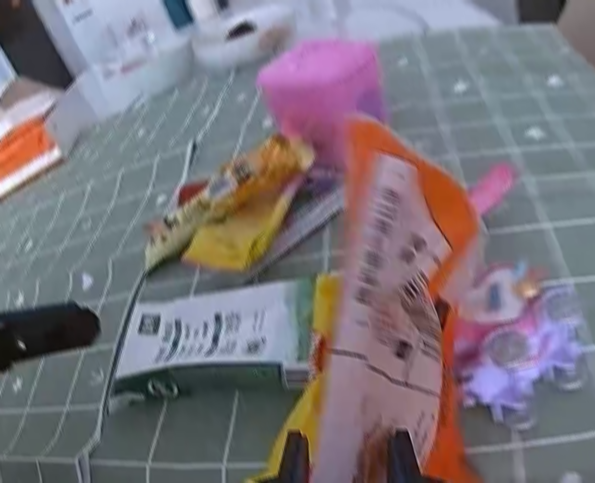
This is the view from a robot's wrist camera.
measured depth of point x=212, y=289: 33.2 centimeters
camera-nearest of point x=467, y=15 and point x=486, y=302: Point x=486, y=302
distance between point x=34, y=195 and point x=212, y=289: 43.5 centimeters
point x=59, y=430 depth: 28.3 centimeters
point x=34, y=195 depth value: 60.4 centimeters
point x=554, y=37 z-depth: 49.5 centimeters
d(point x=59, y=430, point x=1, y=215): 47.1 centimeters
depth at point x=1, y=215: 61.6 centimeters
